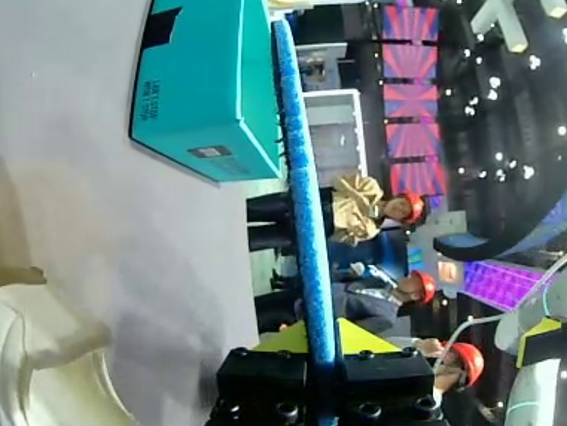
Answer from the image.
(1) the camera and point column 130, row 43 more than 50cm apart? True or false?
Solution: False
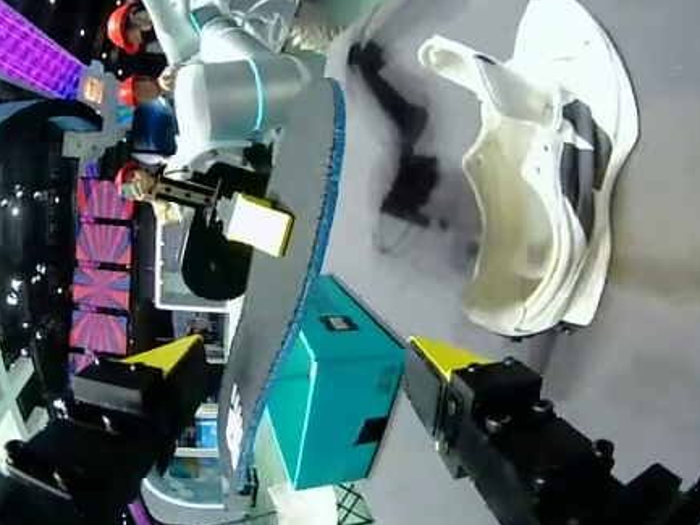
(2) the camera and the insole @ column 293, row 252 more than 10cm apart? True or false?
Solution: True
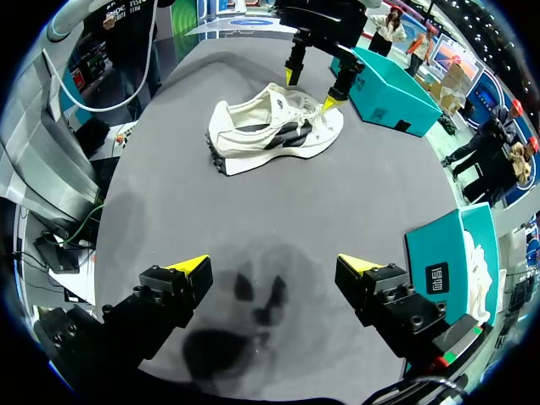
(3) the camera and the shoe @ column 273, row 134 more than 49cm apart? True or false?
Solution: False
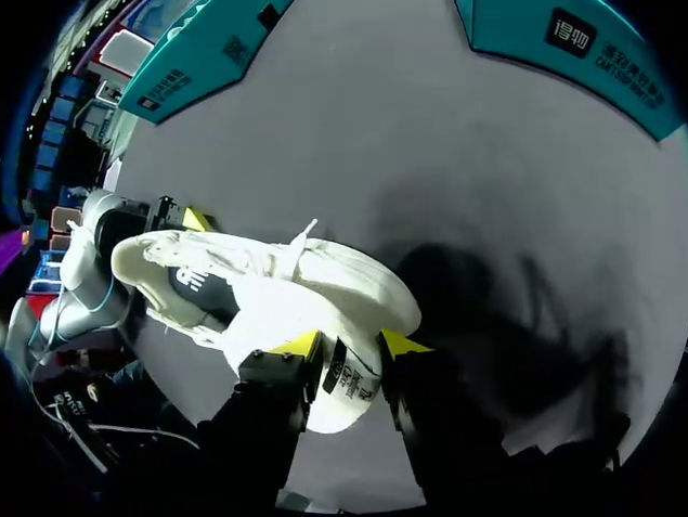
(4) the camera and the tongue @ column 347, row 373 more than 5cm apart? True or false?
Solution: True
